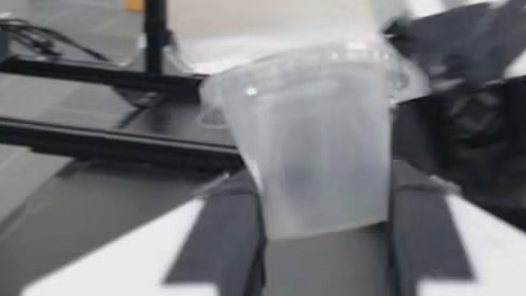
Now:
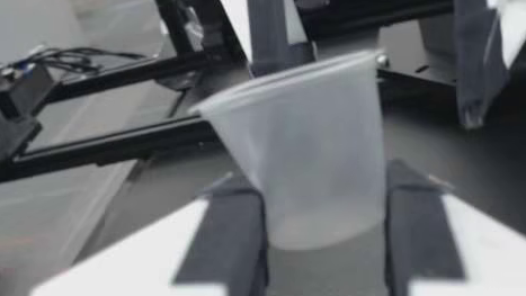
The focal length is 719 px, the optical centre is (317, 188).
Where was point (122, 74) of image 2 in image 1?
[81, 70]
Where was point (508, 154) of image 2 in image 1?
hidden
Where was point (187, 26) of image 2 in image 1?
[165, 48]
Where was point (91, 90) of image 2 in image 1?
[44, 74]
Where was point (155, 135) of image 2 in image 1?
[103, 141]
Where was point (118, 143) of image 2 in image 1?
[62, 136]
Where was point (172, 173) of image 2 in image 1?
[111, 185]
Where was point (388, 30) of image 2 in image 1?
hidden
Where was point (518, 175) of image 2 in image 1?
out of view
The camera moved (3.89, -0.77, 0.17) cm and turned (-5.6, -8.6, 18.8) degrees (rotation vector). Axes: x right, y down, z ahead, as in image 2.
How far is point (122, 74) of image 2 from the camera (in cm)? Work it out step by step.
In image 1: (81, 70)
Lens distortion: small
With the camera's turn undone = (81, 70) rotated by (5.6, 8.6, -18.8) degrees = (156, 68)
Disparity in x = 156 − 122 = 34 px
Pixels from centre = 156 − 317 = -161 px
Depth = (focal length × move right − pixels from centre × move ahead) / disparity = (719 × 3.89 − (-161) × 0.17) / 34 = (2796.91 − (-27.37)) / 34 = 2824.28 / 34 = 83.1 cm
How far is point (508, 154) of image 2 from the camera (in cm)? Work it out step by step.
In image 1: hidden, so can't triangulate
Depth ≈ 46.3 cm
